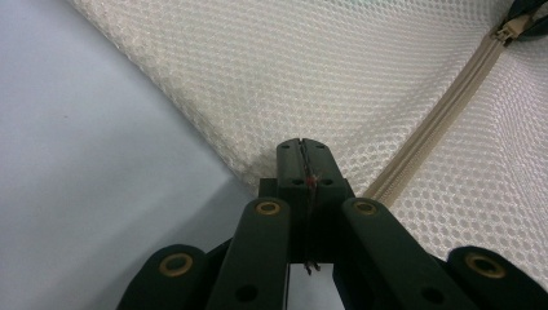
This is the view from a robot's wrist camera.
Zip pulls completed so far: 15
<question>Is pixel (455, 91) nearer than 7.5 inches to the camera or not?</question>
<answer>Yes.</answer>
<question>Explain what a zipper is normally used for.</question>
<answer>A zipper is used to open and close an item such as a bag or a piece of clothing.</answer>
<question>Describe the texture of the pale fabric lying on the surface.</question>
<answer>It has a mesh texture made up of many small holes.</answer>
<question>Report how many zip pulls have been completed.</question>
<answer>15 zip pulls have been completed so far.</answer>
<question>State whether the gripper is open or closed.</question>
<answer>It looks closed.</answer>
